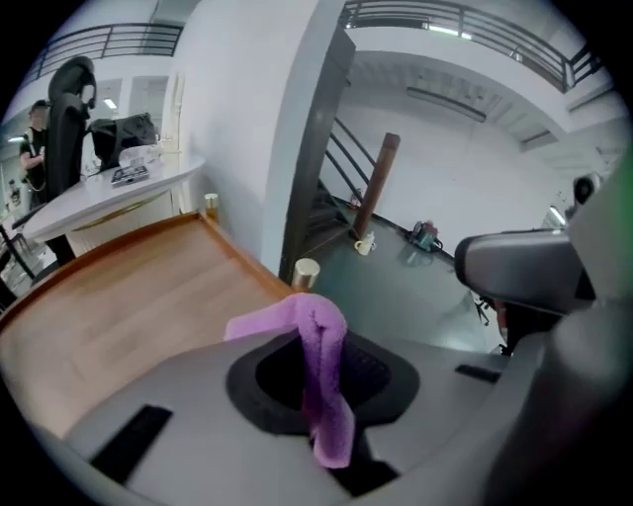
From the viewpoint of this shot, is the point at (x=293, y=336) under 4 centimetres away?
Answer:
no
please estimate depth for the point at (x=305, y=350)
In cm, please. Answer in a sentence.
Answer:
The point at (x=305, y=350) lies at roughly 8.8 centimetres from the camera.
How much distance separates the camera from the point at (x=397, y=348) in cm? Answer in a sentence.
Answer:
The picture puts the point at (x=397, y=348) at a depth of 6.6 centimetres.
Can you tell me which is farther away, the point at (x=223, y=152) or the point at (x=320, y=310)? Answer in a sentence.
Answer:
Of the point at (x=223, y=152) and the point at (x=320, y=310), the more distant from the viewpoint is the point at (x=223, y=152).
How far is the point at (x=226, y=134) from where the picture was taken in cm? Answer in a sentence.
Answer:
From where the picture was taken, the point at (x=226, y=134) is about 37.4 centimetres away.
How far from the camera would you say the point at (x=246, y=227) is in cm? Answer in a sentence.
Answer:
From the viewpoint of this photo, the point at (x=246, y=227) is 47.7 centimetres away.
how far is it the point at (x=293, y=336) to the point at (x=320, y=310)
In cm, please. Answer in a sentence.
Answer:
Measured in 3D, the distance from the point at (x=293, y=336) to the point at (x=320, y=310) is 2.4 centimetres.
